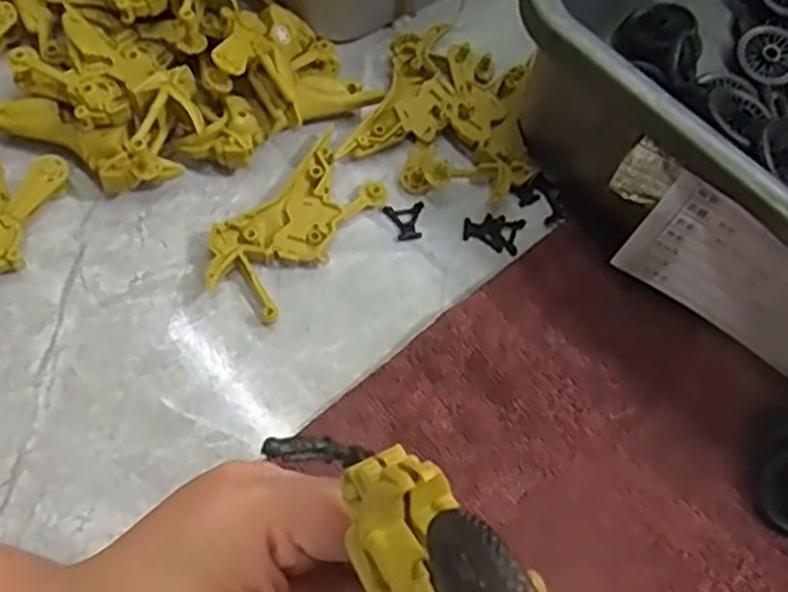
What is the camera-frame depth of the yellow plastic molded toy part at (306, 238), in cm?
38.2
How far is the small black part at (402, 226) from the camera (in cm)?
39.4
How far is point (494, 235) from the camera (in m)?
0.39
